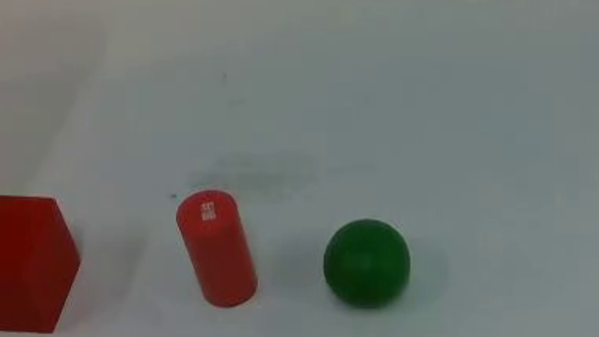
Judging by the image, how wide do you think the red cylinder located at <217, 248> is in cm?
My estimate is 2.9 centimeters.

need width of the green ball located at <367, 262>
Report lengths in cm.
That'd be about 4.2 centimeters.

How distant is the red cylinder located at <217, 248> from the red cube located at <2, 262> in cm?
Looks like 9.9 centimeters.

